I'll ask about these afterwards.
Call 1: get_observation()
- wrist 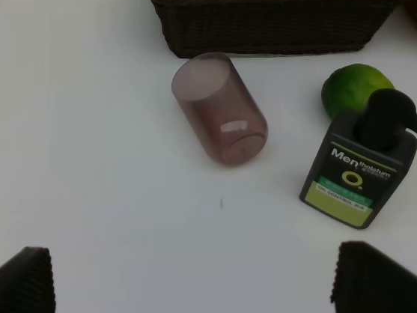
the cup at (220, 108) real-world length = 0.112 meters
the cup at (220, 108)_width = 0.063 meters
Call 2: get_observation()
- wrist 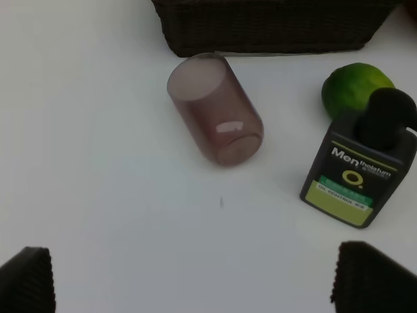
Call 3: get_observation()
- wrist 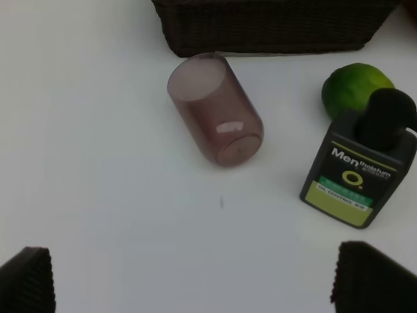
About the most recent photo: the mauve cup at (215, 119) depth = 0.405 meters
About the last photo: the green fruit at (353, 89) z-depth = 0.440 meters
